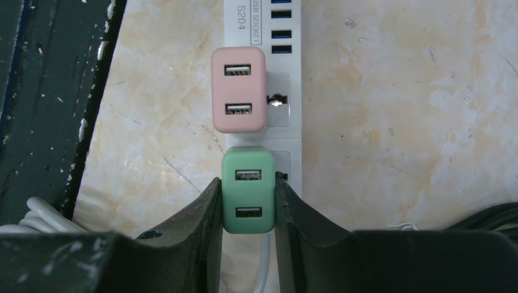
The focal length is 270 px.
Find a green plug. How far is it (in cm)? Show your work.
Pixel: (248, 161)
Edges: (248, 146), (248, 233)
Size in pixels = 233 - 146 = 87 px
Real size ≈ 4.1 cm
Distance from the camera = focal length · real size / size in pixels = 270 · 4.1 / 87 = 12.7 cm
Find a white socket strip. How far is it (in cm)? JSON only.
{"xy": [256, 18], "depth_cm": 16.5}
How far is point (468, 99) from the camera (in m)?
0.191
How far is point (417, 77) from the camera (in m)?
0.192
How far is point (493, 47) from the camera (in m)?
0.187
